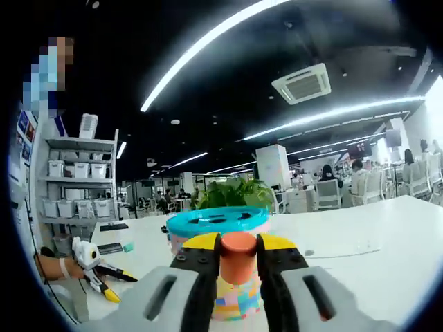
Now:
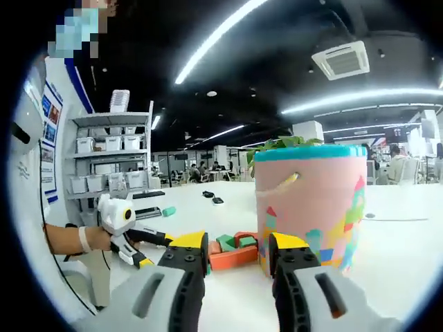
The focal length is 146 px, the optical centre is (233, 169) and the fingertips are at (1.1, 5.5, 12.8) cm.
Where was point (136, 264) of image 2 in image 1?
[102, 292]
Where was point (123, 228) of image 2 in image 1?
[91, 264]
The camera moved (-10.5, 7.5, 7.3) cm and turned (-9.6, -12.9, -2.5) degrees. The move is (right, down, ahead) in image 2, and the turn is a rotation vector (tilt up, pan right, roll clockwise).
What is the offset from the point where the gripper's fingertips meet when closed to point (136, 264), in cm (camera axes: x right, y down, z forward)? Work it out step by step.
Same point in image 1: (102, 292)
Lens distortion: too large to triangulate
Depth ≈ 17.4 cm
Right of the camera ≈ -17.4 cm
Down from the camera ≈ 17.1 cm
Offset = (right, down, depth) − fingertips = (-17.4, 17.1, 17.4) − (1.1, 5.5, 12.8) = (-18.5, 11.6, 4.6) cm
Would the fingertips close on that exact spot? no
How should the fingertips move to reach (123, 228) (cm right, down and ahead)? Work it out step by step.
Same point in image 1: (91, 264)
Lens distortion: too large to triangulate
Depth ≈ 21.6 cm
Right of the camera ≈ -22.4 cm
Down from the camera ≈ 12.1 cm
Offset = (right, down, depth) − fingertips = (-22.4, 12.1, 21.6) − (1.1, 5.5, 12.8) = (-23.5, 6.6, 8.8) cm
Would the fingertips close on that exact spot? no
